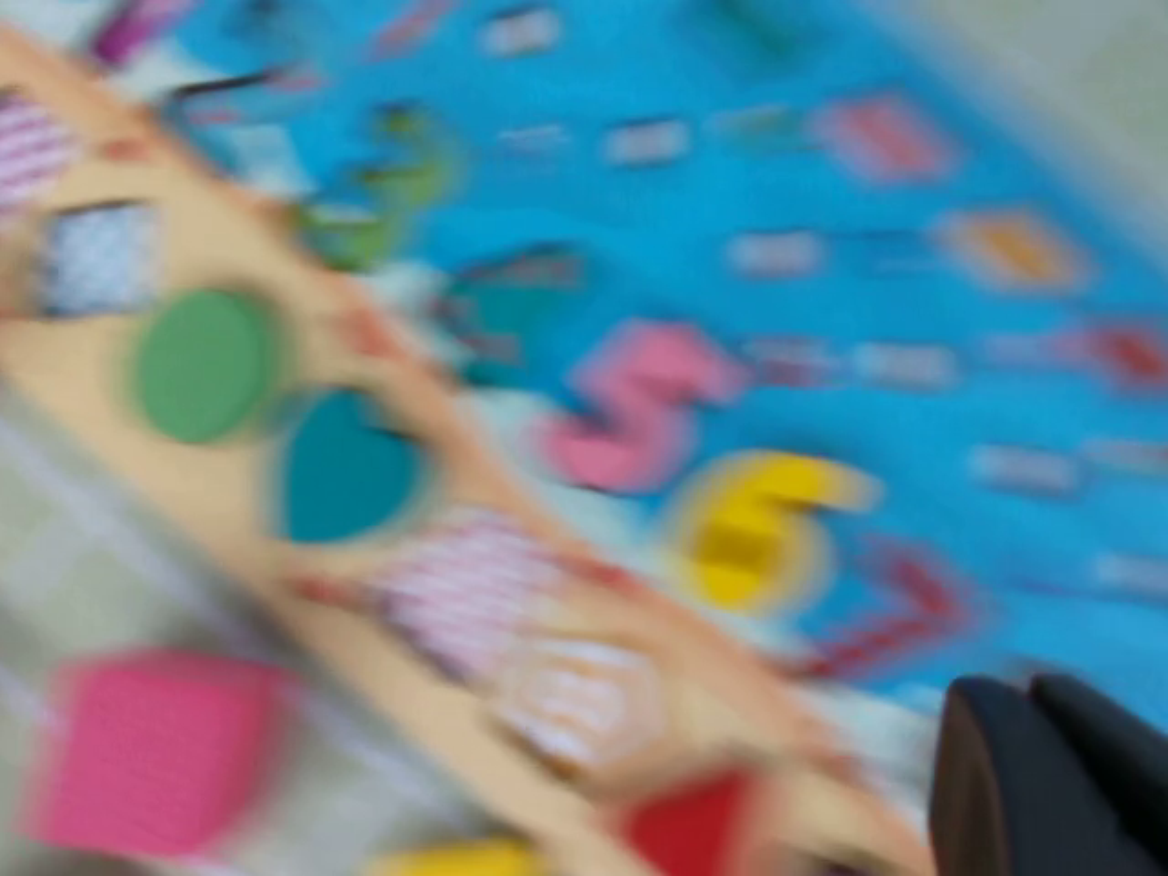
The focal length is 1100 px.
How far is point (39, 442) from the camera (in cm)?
28.4
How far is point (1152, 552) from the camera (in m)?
0.292
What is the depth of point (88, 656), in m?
0.280
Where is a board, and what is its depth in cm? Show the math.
Position in the image: (727, 719)
Edge pixels: (298, 640), (479, 435)
Span in the image = sqrt((479 - 298)**2 + (640 - 435)**2) = 273 px
True span ~ 7.0 cm
Distance = focal length * true span / span in the image = 1100 * 7.0 / 273 = 28.2 cm
